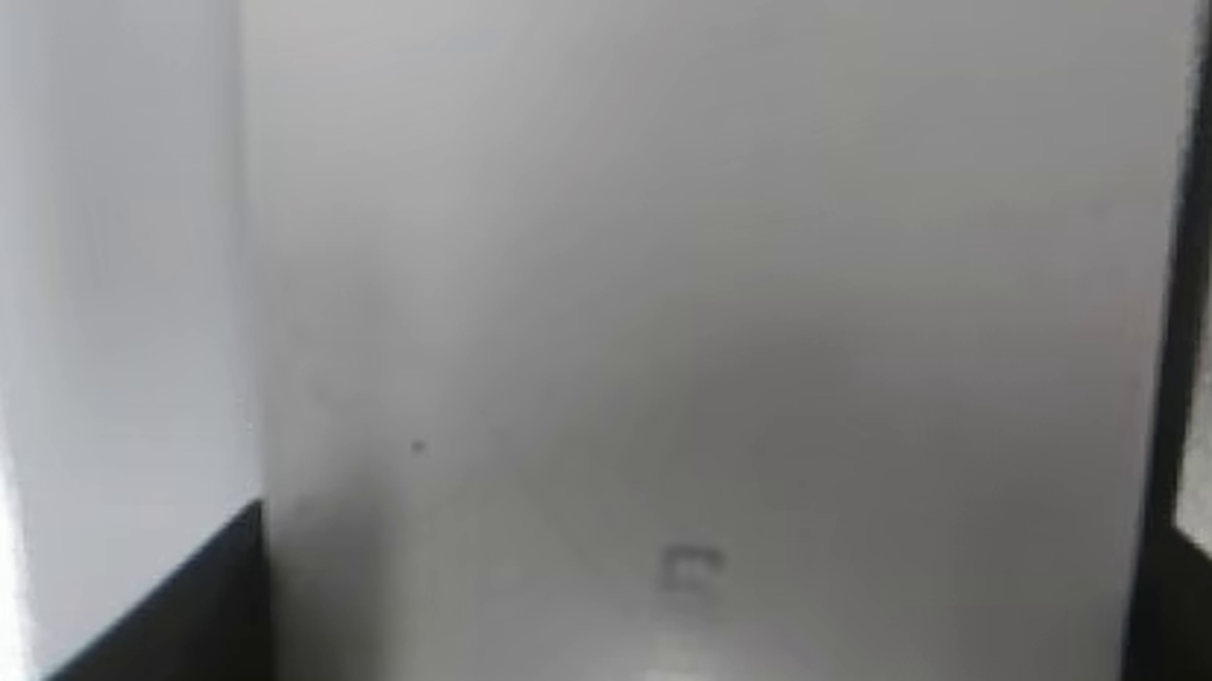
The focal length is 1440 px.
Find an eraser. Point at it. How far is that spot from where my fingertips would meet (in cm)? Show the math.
Where the fingertips would meet: at (685, 589), depth ≈ 12.1 cm
Eraser: at (694, 224), depth ≈ 9.4 cm
Forward = object depth - fingertip depth = 9.4 - 12.1 = -2.7 cm
Right of the fingertips ≈ 0.1 cm
Down from the fingertips ≈ -3.0 cm
Total distance = √(forward² + right² + down²) = √((-2.7)² + 0.1² + (-3.0)²) = 4.0 cm
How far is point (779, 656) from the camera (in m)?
0.100
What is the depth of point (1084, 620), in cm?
10.0
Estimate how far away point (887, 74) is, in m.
0.091
